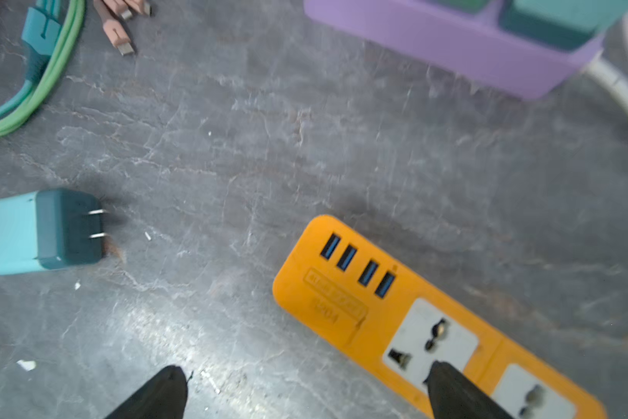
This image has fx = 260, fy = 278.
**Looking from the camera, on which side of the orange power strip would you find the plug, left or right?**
left

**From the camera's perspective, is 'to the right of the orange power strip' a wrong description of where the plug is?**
yes

